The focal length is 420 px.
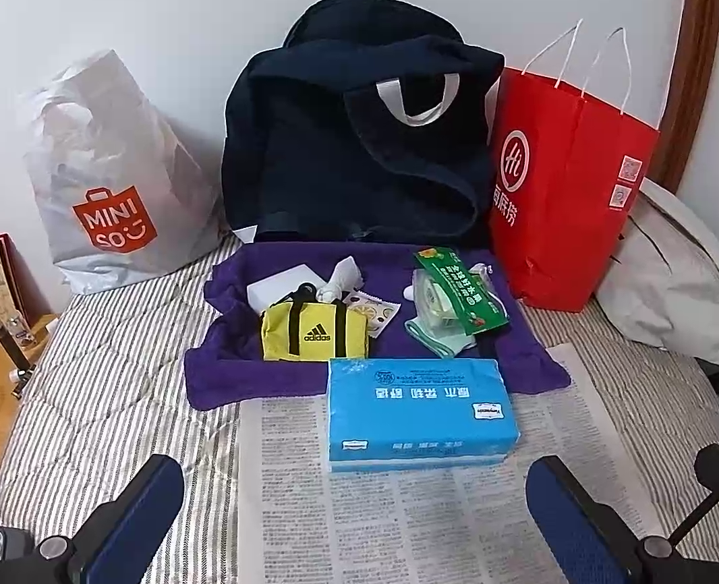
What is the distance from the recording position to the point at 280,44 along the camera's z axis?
507 mm

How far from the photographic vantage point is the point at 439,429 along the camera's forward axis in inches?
11.91

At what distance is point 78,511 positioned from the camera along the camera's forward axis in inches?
10.52

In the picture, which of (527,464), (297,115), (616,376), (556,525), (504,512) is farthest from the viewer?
(297,115)

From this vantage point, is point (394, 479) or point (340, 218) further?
point (340, 218)

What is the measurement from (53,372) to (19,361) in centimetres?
31.7

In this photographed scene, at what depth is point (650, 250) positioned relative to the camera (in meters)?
0.454

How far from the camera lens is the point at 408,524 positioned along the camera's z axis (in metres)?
0.290

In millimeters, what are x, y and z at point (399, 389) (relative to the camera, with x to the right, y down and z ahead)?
(33, 79, 328)

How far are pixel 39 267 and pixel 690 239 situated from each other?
1.095m

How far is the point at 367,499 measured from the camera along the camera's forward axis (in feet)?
1.013

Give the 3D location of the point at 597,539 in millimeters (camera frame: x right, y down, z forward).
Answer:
(50, 50, 64)

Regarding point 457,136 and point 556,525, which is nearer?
point 556,525

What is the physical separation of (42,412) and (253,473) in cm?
26.3

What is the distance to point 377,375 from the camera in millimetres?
338

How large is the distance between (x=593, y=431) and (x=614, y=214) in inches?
9.88

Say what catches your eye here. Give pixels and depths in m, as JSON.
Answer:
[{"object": "tissue pack", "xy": [419, 412], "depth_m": 0.313}, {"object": "striped bed", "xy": [106, 385], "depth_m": 0.382}, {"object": "purple towel", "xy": [227, 365], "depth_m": 0.365}]

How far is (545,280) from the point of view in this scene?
0.483 m
